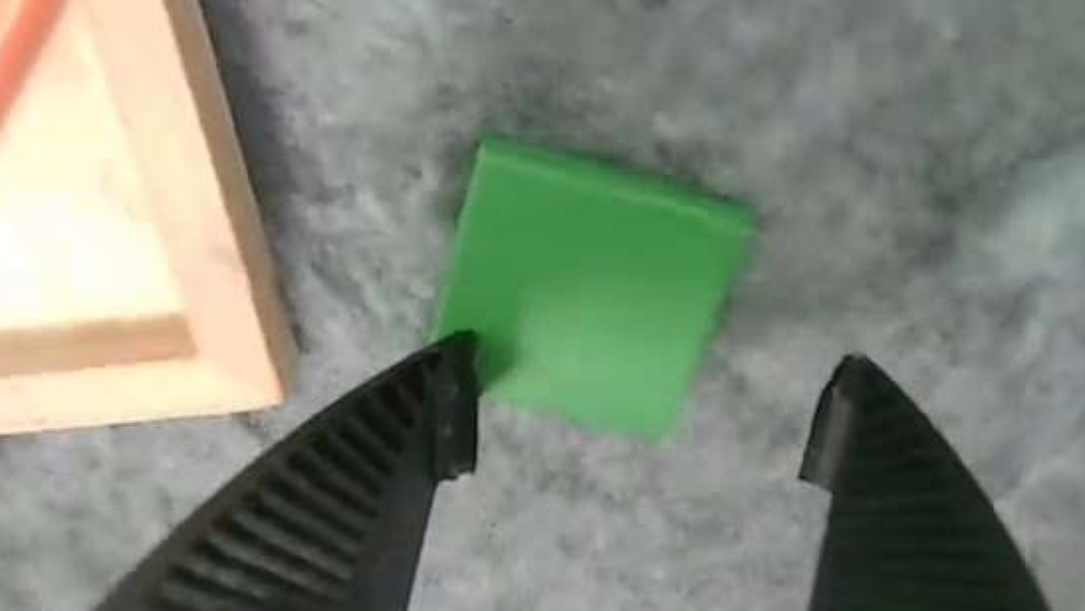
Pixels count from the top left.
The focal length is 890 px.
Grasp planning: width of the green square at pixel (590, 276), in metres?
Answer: 0.036 m
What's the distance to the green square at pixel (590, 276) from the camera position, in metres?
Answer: 0.115 m
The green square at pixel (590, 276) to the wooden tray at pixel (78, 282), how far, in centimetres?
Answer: 7.0 cm
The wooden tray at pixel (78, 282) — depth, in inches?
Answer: 4.8 in
